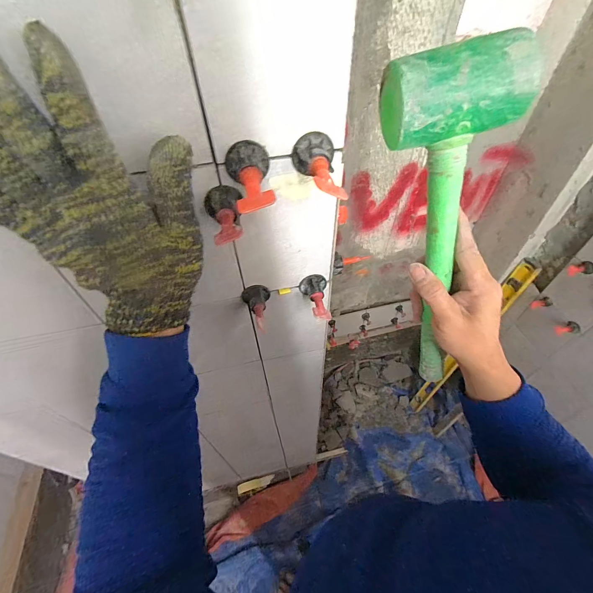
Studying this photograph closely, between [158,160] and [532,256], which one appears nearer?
[158,160]

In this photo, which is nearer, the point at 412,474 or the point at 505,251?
the point at 505,251

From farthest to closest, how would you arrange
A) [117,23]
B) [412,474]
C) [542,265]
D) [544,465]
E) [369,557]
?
[412,474] > [369,557] > [542,265] > [544,465] > [117,23]

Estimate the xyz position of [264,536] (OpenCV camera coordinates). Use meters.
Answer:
(-0.130, 0.978, 1.234)

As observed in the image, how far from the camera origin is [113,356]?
0.250 metres

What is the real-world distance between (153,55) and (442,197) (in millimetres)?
231

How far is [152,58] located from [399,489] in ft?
5.558

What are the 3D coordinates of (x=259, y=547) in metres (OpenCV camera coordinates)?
(-0.149, 1.002, 1.208)

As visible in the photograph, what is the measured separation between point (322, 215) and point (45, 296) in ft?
1.218

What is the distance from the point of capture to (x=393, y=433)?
152.9cm

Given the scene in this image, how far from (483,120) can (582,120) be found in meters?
0.741

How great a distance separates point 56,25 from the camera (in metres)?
0.151

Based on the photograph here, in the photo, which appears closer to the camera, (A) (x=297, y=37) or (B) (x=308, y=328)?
(A) (x=297, y=37)

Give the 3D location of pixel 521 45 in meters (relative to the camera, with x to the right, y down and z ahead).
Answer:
(0.144, -0.161, 0.195)

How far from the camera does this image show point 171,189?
20.2 centimetres

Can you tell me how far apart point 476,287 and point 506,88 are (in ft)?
0.522

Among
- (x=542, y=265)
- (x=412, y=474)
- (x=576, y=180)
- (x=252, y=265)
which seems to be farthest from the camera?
(x=412, y=474)

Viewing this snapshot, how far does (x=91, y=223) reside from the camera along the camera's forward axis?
7.43 inches

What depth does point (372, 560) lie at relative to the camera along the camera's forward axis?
1286 millimetres

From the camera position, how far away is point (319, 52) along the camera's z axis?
0.189 m

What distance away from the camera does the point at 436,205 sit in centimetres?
26.7

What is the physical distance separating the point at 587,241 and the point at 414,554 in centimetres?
137.3

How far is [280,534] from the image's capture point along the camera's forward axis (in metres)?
1.260
